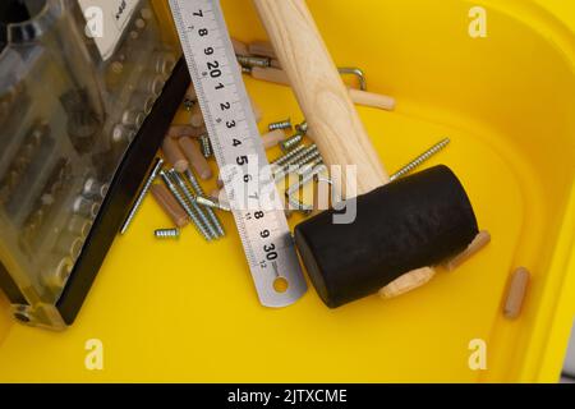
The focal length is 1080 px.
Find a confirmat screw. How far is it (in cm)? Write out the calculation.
Pixel: (142, 194)
Edges: (122, 233), (161, 159)
Apparent span = √((161 − 122)² + (233 − 159)²) = 84 px
Actual span ≈ 4.5 cm
Depth = focal length × actual span / apparent span = 1080 × 4.5 / 84 = 57.9 cm
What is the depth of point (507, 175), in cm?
57.1
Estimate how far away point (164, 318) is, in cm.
53.9
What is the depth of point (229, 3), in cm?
59.7
